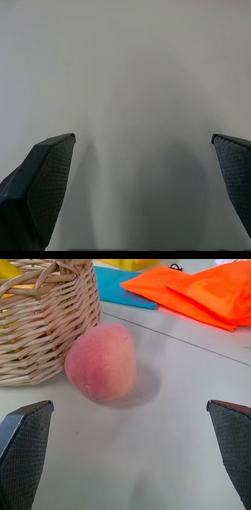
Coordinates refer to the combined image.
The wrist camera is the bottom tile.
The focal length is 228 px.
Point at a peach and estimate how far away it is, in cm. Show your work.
Location: (101, 361)
Edges: (100, 324), (100, 401)
Span in pixels = 401 - 324 = 77 px
Actual span: about 6.9 cm
Distance from the camera = focal length * actual span / span in pixels = 228 * 6.9 / 77 = 20.4 cm
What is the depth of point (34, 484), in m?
0.08
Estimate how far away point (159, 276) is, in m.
0.39
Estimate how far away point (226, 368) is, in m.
0.26
